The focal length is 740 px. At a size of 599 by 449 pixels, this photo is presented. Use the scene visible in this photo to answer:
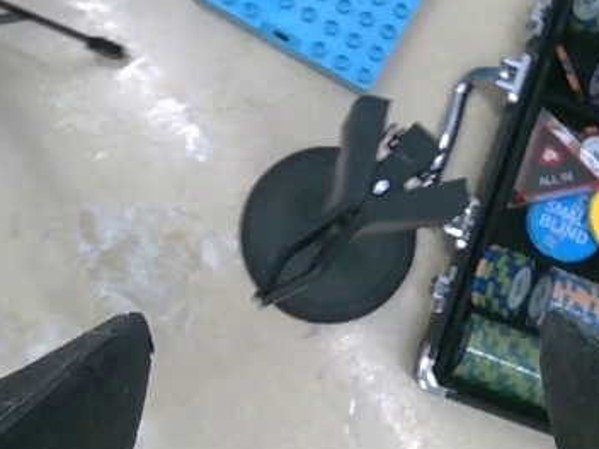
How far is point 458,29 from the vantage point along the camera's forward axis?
0.485 m

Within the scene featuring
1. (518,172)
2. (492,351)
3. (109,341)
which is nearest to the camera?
(109,341)

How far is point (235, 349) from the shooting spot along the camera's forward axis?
0.461 metres

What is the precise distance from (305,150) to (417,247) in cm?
9.4

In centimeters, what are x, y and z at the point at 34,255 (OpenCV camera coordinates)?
(-16.1, 1.9, 46.1)

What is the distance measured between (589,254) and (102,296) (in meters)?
0.305

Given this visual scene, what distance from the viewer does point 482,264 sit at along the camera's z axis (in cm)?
42.9

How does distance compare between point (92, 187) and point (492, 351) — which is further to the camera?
point (92, 187)

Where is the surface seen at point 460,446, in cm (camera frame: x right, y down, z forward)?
(10.2, 14.1, 46.0)

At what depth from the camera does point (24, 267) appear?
1.510 feet

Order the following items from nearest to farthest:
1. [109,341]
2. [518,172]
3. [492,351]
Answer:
[109,341]
[492,351]
[518,172]

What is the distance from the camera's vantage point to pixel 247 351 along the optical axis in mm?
461

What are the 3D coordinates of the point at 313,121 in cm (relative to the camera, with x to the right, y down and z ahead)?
(1.0, -6.6, 47.5)

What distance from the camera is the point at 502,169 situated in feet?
1.445

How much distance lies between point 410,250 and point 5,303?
249 mm

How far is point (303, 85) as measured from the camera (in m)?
0.477

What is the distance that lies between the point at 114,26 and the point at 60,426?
0.411m

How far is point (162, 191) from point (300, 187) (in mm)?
86

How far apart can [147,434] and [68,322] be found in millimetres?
83

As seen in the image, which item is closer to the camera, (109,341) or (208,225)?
(109,341)

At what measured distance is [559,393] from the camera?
0.130 m

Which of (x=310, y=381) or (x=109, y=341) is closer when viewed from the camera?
(x=109, y=341)

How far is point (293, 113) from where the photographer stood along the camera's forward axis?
0.475 m
